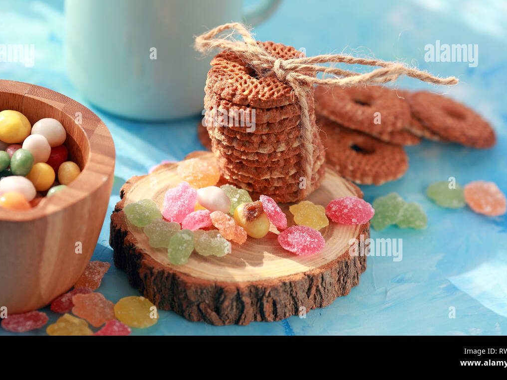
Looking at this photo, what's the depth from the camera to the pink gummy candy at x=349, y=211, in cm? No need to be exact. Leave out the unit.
41
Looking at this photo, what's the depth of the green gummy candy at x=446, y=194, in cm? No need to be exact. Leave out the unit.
47
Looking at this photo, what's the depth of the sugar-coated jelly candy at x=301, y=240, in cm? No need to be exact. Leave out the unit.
39
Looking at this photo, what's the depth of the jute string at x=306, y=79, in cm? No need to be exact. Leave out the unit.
39
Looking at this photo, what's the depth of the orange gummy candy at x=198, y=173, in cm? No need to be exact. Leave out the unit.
42
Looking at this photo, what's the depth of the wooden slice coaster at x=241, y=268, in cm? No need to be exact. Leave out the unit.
38
